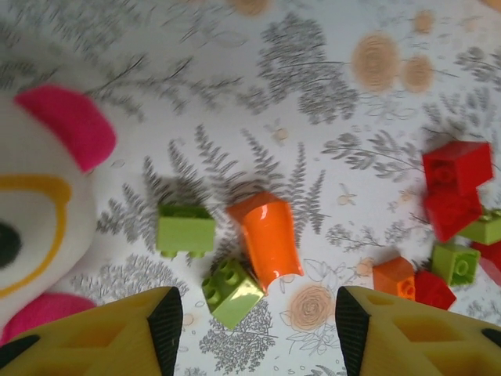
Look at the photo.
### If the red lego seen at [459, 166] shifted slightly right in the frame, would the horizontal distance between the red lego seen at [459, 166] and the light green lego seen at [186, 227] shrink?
No

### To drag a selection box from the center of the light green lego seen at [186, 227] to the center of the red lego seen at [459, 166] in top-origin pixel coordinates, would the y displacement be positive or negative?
Negative

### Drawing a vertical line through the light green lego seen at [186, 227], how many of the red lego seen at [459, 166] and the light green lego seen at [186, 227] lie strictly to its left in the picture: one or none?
None

